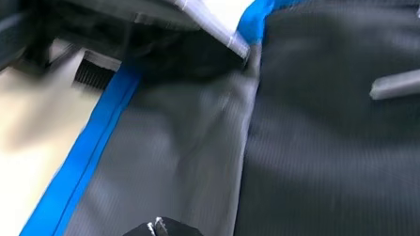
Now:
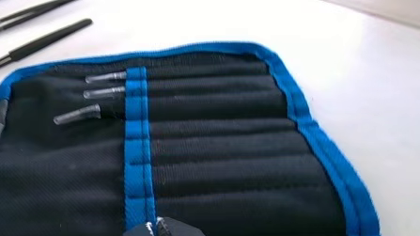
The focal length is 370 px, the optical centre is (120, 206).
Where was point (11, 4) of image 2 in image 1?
out of view
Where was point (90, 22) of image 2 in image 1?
out of view
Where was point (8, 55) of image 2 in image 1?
out of view
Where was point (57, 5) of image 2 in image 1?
out of view
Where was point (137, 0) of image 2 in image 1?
out of view
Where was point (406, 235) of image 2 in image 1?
out of view
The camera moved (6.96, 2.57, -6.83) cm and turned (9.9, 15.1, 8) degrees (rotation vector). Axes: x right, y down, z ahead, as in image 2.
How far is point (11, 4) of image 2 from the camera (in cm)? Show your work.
Same point in image 1: out of view, so can't triangulate
Depth by eye ≈ 33.0 cm
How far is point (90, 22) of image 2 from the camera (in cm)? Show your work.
Same point in image 1: out of view, so can't triangulate
Depth by eye ≈ 27.7 cm
